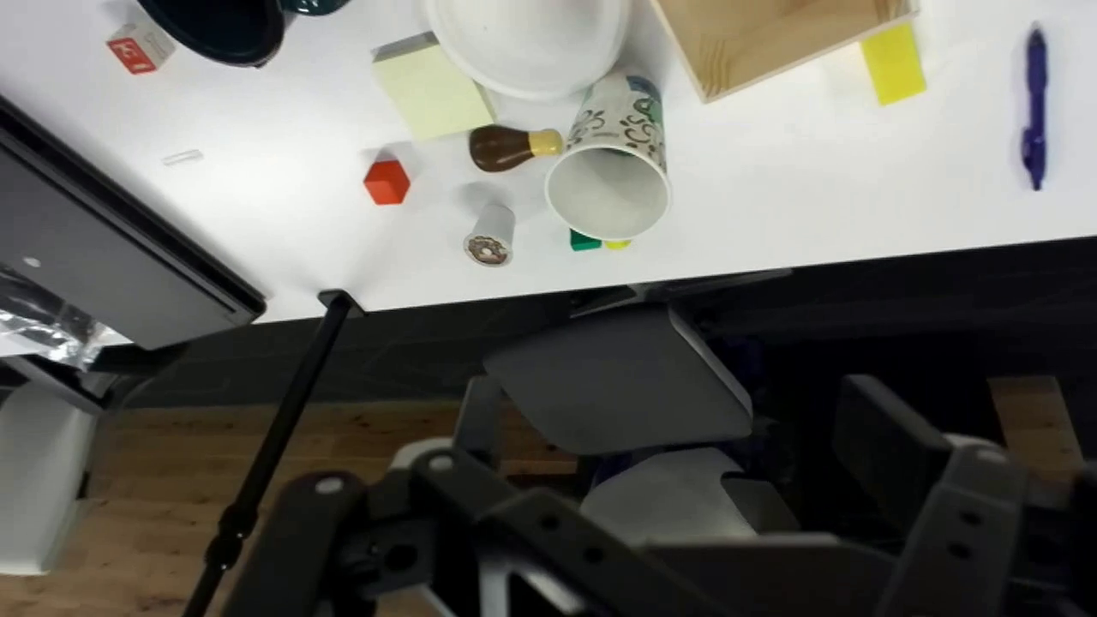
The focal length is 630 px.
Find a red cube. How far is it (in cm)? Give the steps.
Position in the image: (386, 178)
Edges: (364, 184), (409, 181)
Size in pixels = √((409 - 364)² + (184 - 181)²) = 45 px
Actual size ≈ 4.2 cm
Depth = focal length · actual size / size in pixels = 630 · 4.2 / 45 = 58.8 cm
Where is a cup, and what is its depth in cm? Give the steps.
Position in the image: (607, 185)
Edges: (587, 235), (656, 89)
Size in pixels = √((656 - 587)² + (235 - 89)²) = 161 px
Actual size ≈ 12.1 cm
Depth = focal length · actual size / size in pixels = 630 · 12.1 / 161 = 47.3 cm
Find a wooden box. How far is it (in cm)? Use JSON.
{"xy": [744, 39], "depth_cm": 41.9}
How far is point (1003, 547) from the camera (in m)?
0.085
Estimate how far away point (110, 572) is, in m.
2.395
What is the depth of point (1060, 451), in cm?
159.1
